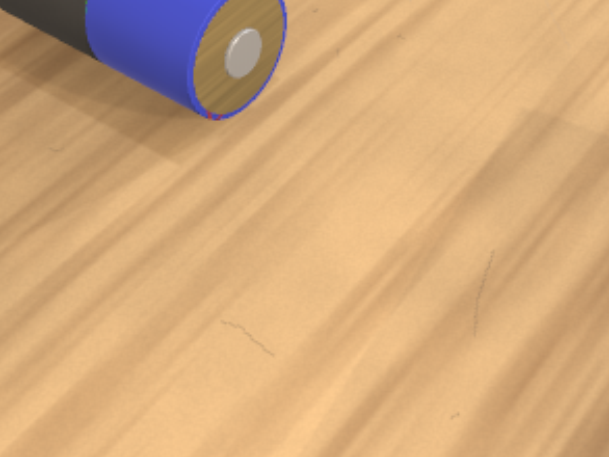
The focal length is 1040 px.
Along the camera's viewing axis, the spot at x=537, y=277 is 21.2 centimetres out.
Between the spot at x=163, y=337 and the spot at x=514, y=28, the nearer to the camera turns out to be the spot at x=163, y=337.
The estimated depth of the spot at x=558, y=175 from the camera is 23.0 centimetres.
